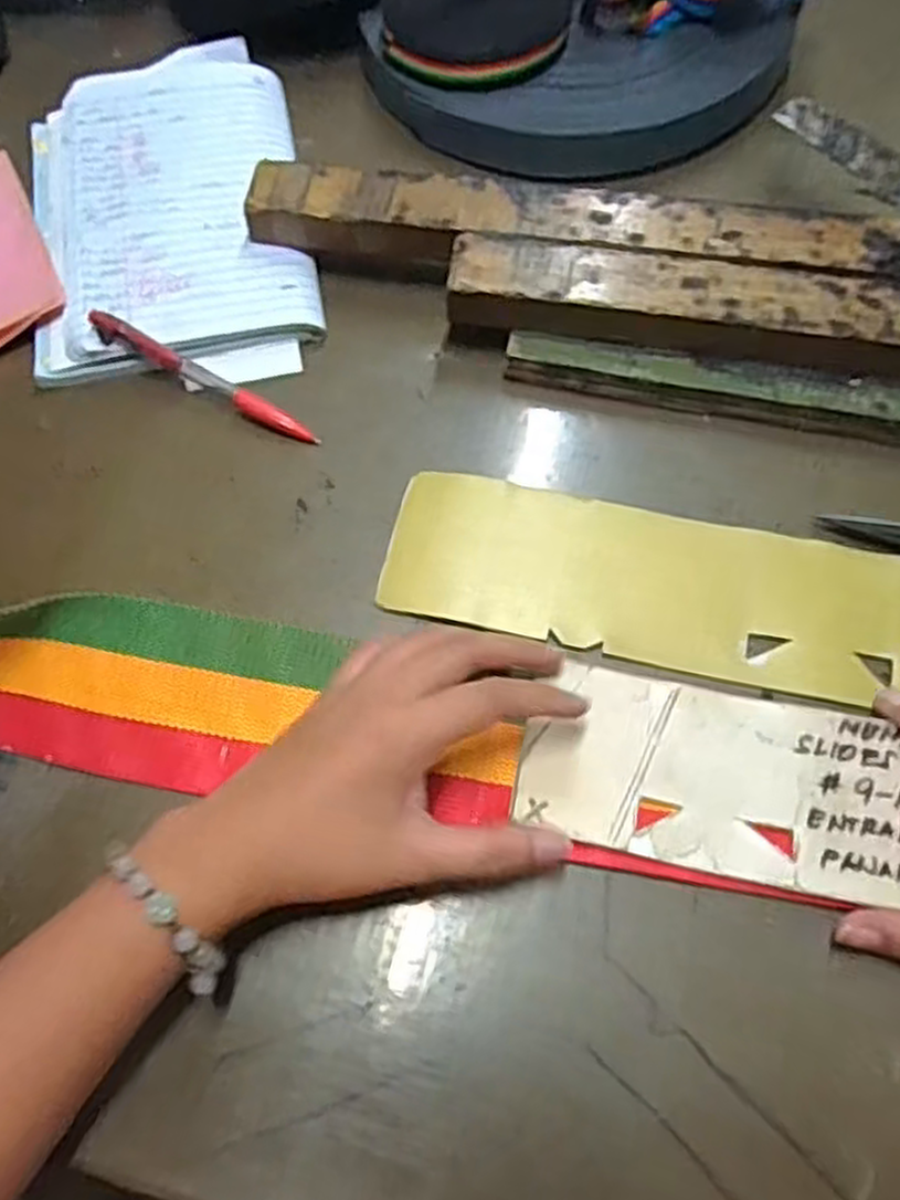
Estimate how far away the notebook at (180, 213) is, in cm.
49.0
